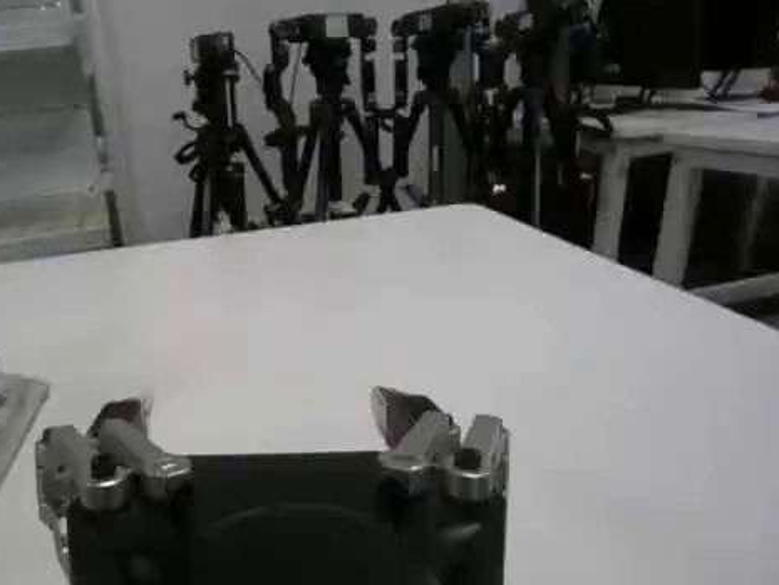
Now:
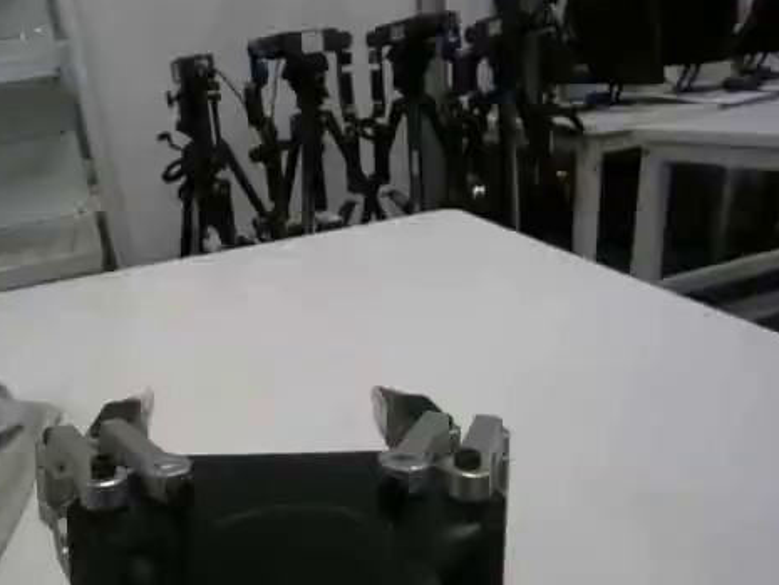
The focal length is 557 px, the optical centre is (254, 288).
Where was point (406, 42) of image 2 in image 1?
[433, 32]
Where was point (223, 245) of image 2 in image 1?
[234, 229]
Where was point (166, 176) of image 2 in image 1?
[179, 157]
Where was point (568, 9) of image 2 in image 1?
[604, 6]
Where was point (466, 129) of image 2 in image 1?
[489, 126]
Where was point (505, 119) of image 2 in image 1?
[530, 118]
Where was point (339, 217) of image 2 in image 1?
[353, 208]
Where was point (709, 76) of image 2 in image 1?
[747, 84]
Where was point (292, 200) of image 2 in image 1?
[306, 188]
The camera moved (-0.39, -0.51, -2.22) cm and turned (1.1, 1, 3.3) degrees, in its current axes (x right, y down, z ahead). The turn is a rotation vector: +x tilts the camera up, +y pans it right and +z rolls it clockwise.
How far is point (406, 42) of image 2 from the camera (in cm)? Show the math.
In image 1: (433, 32)
Lens distortion: small
With the camera's turn undone = (433, 32) rotated by (-1.1, -1, -3.3) degrees = (406, 37)
Disparity in y = 37 - 42 = -5 px, too small to triangulate
Depth by eye ~ 126.6 cm
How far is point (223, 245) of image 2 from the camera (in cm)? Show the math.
In image 1: (234, 229)
Lens distortion: small
With the camera's turn undone = (234, 229) rotated by (-1.1, -1, -3.3) degrees = (221, 241)
Disparity in y = 241 - 245 = -4 px, too small to triangulate
Depth by eye ~ 117.2 cm
